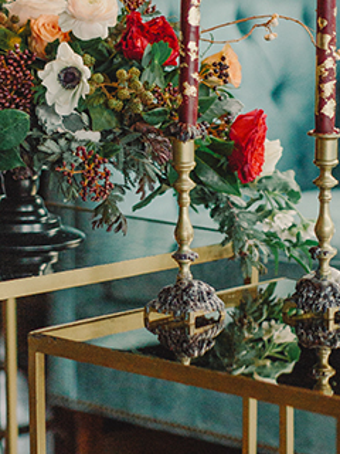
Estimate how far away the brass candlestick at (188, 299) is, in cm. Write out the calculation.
Edges: (193, 141), (158, 338)
Actual span ≈ 21.6 cm
Span in pixels = √((193 − 158)² + (338 − 141)²) = 200 px
Focal length ≈ 1480 px
Distance from the camera = focal length × actual span ÷ span in pixels = 1480 × 21.6 ÷ 200 = 159.8 cm
